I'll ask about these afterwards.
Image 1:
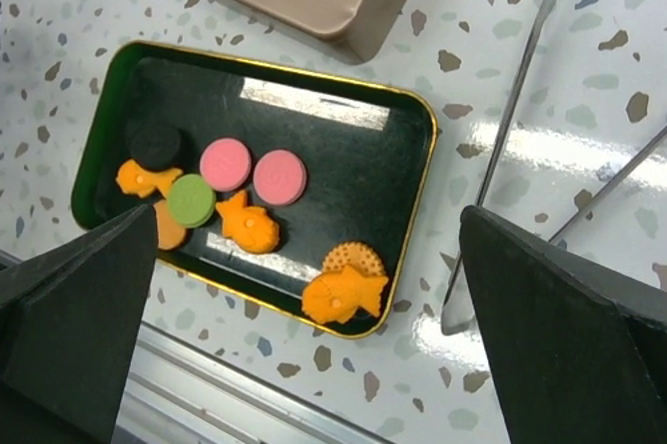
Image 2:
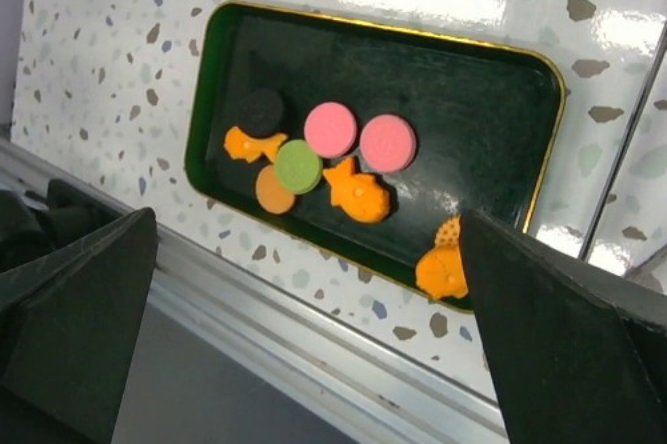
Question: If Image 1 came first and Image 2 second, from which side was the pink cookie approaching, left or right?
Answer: Left

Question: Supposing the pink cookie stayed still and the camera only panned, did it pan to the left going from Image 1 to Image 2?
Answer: Yes

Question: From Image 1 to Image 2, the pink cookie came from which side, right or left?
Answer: Left

